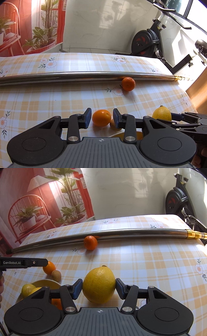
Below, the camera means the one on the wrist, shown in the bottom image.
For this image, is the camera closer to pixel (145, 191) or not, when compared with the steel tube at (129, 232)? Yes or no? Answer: no
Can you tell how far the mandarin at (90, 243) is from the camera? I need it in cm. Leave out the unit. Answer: 25.0
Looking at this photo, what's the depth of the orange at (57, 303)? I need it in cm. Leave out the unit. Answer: 13.7
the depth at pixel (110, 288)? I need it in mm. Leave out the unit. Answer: 120
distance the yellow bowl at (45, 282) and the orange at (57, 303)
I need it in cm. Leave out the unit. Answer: 8.5
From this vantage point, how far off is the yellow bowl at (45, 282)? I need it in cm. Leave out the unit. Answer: 19.8
